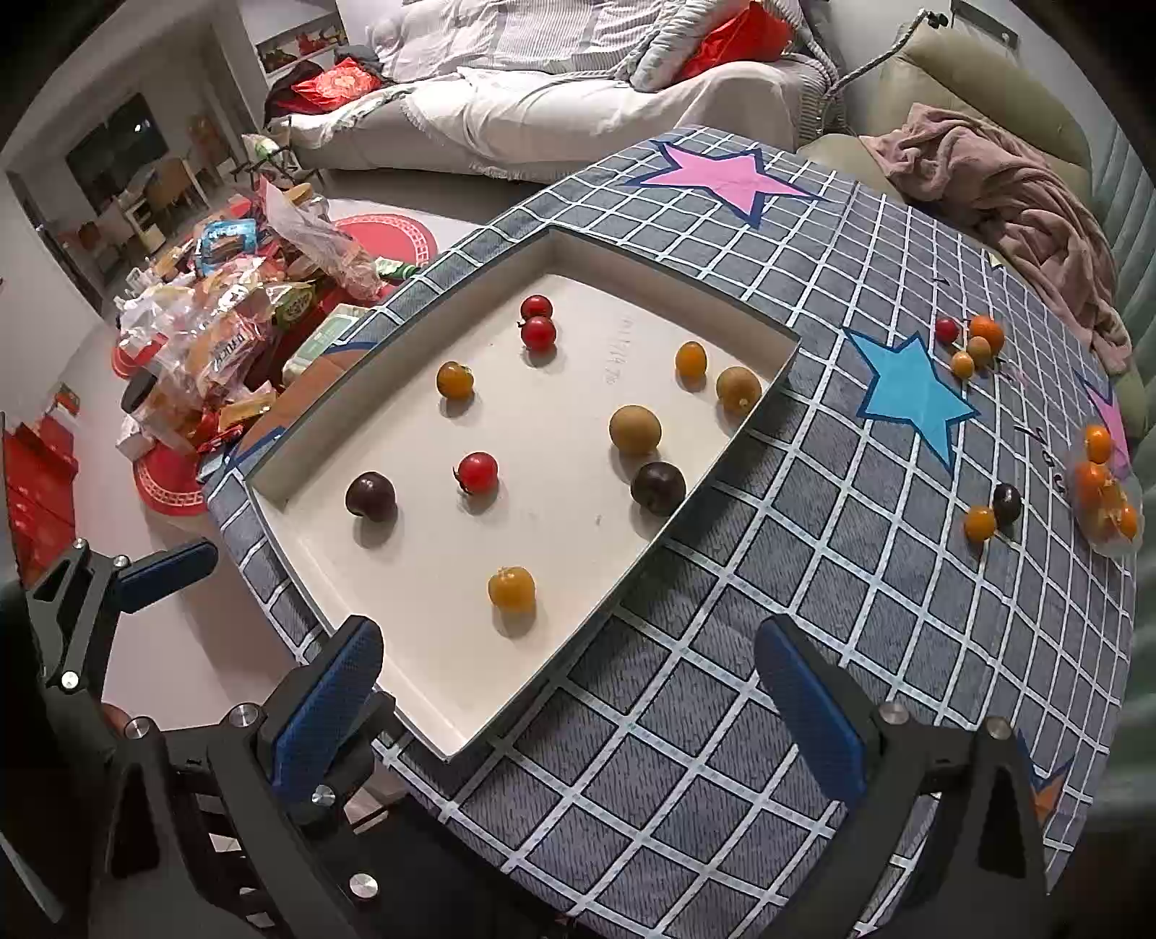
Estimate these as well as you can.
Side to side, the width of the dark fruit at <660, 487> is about 25 mm.
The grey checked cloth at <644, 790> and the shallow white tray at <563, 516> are 141 mm apart.
